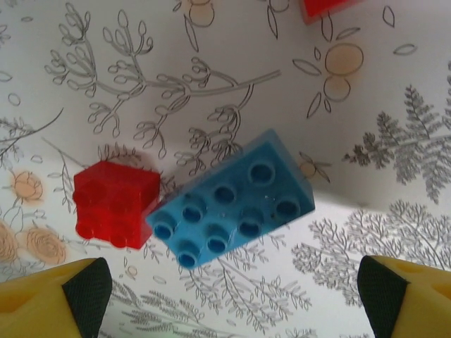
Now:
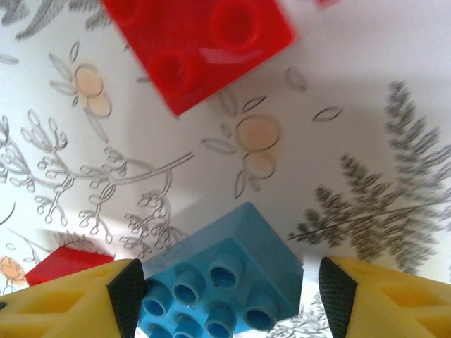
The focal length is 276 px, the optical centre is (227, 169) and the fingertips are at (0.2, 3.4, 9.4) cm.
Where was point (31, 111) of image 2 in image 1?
[122, 11]
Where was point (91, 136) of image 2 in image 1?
[181, 44]
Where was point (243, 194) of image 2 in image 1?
[315, 115]
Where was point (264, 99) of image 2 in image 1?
[358, 30]
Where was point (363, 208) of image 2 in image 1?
[412, 133]
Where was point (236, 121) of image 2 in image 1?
[329, 46]
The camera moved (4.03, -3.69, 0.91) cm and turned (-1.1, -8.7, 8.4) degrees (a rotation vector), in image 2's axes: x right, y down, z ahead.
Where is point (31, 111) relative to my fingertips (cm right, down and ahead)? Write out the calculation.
In image 1: (122, 11)
Lens distortion: small
Corrected for the turn = (122, 11) rotated by (1.1, 8.7, -8.4) degrees = (146, 26)
Parallax in x = 146 - 31 = 115 px
Pixels from centre = 146 - 227 = -81 px
Depth = (focal length * move right - pixels from centre * move ahead) / parallax = (276 * 4.03 - (-81) * 0.91) / 115 = (1112.28 - (-73.71)) / 115 = 1185.99 / 115 = 10.3 cm
Right of the camera: about -7.5 cm
Down from the camera: about -2.2 cm
From the fingertips = (right, down, depth) - fingertips = (-7.5, -2.2, 10.3) - (0.2, 3.4, 9.4) = (-7.7, -5.6, 0.9) cm
Would closing now pinch that exact spot? no
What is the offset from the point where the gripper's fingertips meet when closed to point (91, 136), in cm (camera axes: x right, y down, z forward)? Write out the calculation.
In image 1: (181, 44)
Lens distortion: small
Corrected for the turn = (181, 44) rotated by (1.1, 8.7, -8.4) degrees = (205, 45)
Parallax in x = 205 - 91 = 114 px
Pixels from centre = 205 - 227 = -22 px
Depth = (focal length * move right - pixels from centre * move ahead) / parallax = (276 * 4.03 - (-22) * 0.91) / 114 = (1112.28 - (-20.02)) / 114 = 1132.3 / 114 = 9.9 cm
Right of the camera = (x - centre x) * depth / focal length = (91 - 227) * 9.9 / 276 = -4.9 cm
Down from the camera = (y - centre y) * depth / focal length = (136 - 169) * 9.9 / 276 = -1.2 cm
From the fingertips = (right, down, depth) - fingertips = (-4.9, -1.2, 9.9) - (0.2, 3.4, 9.4) = (-5.1, -4.6, 0.5) cm
Would closing now pinch that exact spot? no
